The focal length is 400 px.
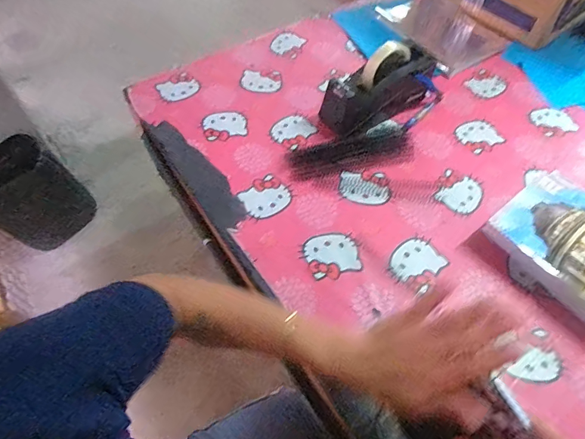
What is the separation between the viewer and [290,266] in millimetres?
575

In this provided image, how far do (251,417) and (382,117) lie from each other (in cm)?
55.3

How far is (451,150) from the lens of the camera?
2.335ft

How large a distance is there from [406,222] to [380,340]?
28.0 cm

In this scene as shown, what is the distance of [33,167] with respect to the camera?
4.632ft

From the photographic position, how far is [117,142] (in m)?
1.923

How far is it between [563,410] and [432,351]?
0.865 ft

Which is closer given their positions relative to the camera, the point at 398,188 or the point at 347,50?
the point at 398,188

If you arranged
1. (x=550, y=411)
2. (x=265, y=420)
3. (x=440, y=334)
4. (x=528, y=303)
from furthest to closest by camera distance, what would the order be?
(x=265, y=420)
(x=528, y=303)
(x=550, y=411)
(x=440, y=334)

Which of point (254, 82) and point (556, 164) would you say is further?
point (254, 82)

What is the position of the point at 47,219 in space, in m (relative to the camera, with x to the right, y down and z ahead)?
(-0.972, 0.001, 1.576)

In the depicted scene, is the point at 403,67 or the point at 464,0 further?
the point at 464,0

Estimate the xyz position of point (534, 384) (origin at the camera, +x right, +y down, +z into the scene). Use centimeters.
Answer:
(30.1, 20.5, 50.1)

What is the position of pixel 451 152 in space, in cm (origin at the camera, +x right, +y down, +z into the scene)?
(27.9, -11.7, 70.7)

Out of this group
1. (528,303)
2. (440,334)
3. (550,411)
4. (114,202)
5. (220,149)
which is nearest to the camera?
(440,334)

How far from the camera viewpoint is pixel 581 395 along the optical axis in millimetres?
494

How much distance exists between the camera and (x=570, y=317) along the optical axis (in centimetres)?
54.7

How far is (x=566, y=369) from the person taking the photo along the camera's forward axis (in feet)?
1.679

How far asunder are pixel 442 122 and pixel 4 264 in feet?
5.406

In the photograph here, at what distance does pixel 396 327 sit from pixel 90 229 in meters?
1.616

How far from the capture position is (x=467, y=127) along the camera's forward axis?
742 mm

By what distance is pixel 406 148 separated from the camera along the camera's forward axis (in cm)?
70.4

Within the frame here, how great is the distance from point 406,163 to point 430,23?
1.836 feet
